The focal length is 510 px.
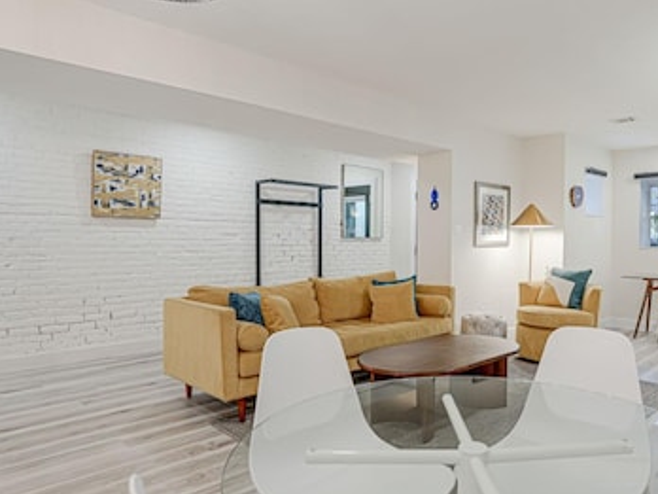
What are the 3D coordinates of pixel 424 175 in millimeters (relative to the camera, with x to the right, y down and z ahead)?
(1089, -793, 5563)

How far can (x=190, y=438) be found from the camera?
310 cm

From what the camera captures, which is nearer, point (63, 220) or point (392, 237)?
point (63, 220)

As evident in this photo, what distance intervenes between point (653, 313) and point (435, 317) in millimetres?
3609

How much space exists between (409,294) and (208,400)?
73.1 inches

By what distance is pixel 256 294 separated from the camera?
3989 millimetres

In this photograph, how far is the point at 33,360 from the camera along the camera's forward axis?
482 cm

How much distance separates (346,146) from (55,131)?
2571 mm

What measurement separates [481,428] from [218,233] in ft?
15.0

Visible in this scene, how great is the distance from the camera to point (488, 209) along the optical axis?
5672mm

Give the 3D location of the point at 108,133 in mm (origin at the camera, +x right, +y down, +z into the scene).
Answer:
(-2017, -1072, 5258)

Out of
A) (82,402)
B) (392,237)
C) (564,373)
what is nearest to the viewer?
(564,373)

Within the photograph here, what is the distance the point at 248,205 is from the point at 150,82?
9.32ft

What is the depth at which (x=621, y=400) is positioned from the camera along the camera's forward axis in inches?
67.6

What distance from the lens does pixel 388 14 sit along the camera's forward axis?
293 centimetres

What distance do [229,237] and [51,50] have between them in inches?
124

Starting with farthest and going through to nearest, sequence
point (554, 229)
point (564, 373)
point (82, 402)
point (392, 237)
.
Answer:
point (392, 237) > point (554, 229) > point (82, 402) > point (564, 373)

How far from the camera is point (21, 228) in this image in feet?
15.8

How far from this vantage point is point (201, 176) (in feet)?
19.0

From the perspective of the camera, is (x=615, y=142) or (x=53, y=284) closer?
(x=53, y=284)

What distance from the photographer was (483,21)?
2.93 meters

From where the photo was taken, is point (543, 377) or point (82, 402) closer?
point (543, 377)

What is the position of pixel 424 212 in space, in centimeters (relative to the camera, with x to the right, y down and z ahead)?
(110, -38, 559)
